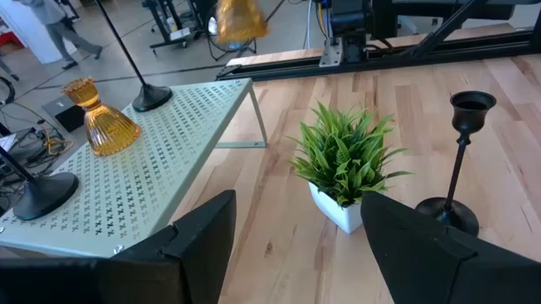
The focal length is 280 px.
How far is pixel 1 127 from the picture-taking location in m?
2.740

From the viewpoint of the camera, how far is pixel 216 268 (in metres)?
0.082

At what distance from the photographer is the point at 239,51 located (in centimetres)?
336.3

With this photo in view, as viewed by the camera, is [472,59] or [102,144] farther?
[472,59]

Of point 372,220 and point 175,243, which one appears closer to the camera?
point 175,243

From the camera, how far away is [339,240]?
0.349m

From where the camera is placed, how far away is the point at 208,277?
7.6 cm

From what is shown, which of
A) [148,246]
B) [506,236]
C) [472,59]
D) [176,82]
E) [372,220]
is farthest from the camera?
[176,82]

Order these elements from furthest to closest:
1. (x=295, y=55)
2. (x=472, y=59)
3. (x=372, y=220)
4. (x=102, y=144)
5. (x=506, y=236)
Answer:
(x=295, y=55) → (x=472, y=59) → (x=102, y=144) → (x=506, y=236) → (x=372, y=220)

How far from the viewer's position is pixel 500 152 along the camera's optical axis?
15.30 inches

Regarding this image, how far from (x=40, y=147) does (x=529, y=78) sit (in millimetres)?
3410

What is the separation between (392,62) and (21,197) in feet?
2.253

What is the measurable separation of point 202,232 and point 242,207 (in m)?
0.365

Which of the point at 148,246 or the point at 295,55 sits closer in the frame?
the point at 148,246

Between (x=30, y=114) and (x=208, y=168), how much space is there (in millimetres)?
3768

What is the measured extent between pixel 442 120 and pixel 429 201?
190mm

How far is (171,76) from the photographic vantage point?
3308 mm

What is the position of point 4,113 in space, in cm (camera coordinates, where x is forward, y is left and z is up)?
(341.7, 323.7, 47.3)

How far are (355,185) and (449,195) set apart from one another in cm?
10.9

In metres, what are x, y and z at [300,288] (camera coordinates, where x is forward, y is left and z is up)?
(0.317, -0.034, -0.156)

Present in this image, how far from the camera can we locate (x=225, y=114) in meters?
0.382

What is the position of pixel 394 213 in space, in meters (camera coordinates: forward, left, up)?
(0.084, -0.038, -0.019)

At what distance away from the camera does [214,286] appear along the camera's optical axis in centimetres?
8.1
